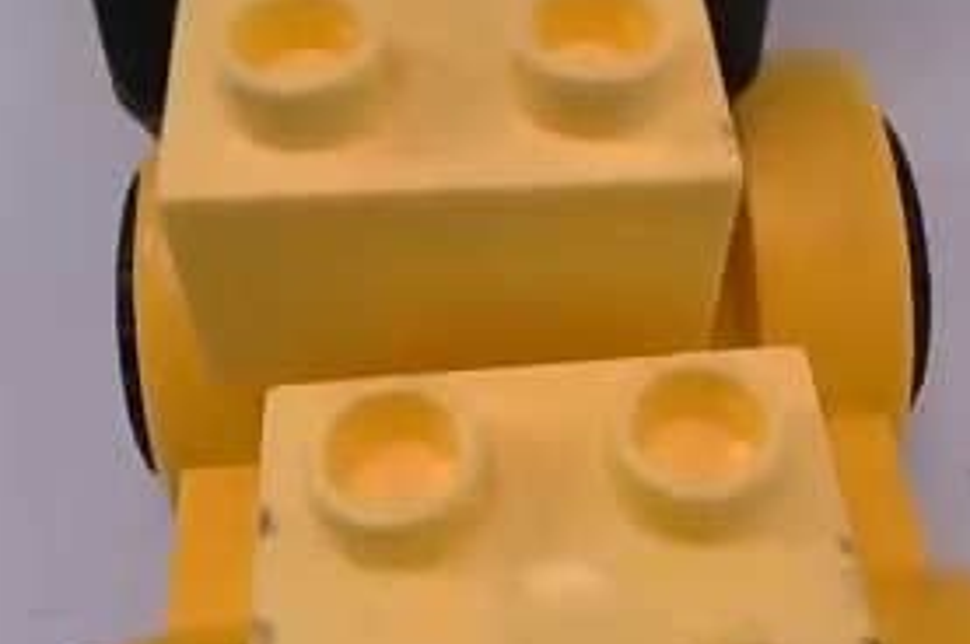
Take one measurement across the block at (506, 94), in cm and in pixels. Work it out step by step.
True size ≈ 3.3 cm
Edge pixels: (168, 101), (721, 91)
Size in pixels = sqrt((721 - 168)^2 + (101 - 91)^2) = 553 px
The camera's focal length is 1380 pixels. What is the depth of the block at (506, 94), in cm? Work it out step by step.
Distance from the camera = focal length * true size / size in pixels = 1380 * 3.3 / 553 = 8.2 cm
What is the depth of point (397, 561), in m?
0.07
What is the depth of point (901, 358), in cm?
10.4
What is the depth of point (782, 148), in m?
0.10
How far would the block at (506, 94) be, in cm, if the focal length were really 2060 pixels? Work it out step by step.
Distance from the camera = focal length * true size / size in pixels = 2060 * 3.3 / 553 = 12.3 cm
